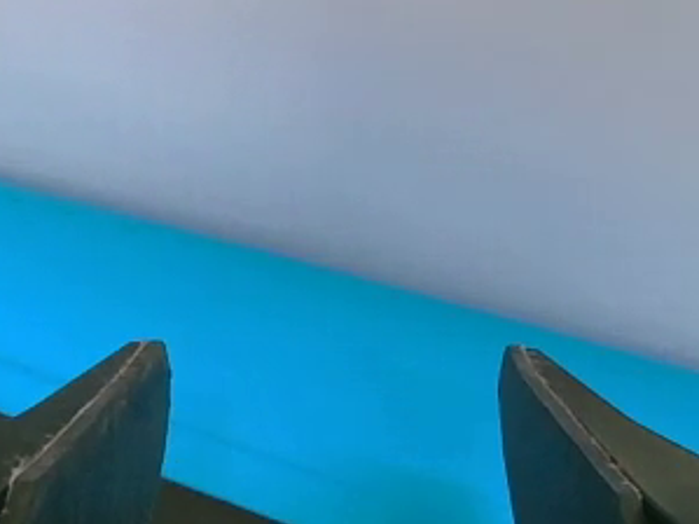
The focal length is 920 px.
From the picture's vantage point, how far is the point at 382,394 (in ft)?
0.68

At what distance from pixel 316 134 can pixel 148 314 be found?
0.205ft

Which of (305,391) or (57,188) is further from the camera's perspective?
(57,188)

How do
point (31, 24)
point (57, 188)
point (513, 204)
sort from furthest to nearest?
1. point (57, 188)
2. point (31, 24)
3. point (513, 204)

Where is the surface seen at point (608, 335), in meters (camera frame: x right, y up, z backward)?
(0.068, -0.019, -0.239)

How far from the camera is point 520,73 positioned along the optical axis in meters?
0.20

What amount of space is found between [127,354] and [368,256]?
4.91 inches

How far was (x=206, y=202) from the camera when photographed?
267 mm

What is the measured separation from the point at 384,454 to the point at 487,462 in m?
0.02

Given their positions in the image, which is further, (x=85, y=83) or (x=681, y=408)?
(x=85, y=83)

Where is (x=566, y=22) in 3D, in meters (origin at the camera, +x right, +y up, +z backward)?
(0.044, 0.048, -0.183)

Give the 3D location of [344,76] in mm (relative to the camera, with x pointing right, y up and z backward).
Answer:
(-1, 43, -214)

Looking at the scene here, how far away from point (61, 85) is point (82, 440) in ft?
0.58

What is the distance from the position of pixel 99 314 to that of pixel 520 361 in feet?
0.43

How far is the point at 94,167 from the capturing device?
10.92 inches

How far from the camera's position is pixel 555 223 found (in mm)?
219

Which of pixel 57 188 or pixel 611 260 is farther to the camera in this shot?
pixel 57 188

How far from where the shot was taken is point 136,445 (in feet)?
0.42

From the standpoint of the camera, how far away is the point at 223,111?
0.24 m

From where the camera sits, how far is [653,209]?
0.20 meters

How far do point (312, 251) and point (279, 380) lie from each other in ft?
0.20

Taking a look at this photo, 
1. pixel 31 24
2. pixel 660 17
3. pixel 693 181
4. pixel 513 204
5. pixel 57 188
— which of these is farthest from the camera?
pixel 57 188

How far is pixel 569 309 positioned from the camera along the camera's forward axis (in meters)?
0.24
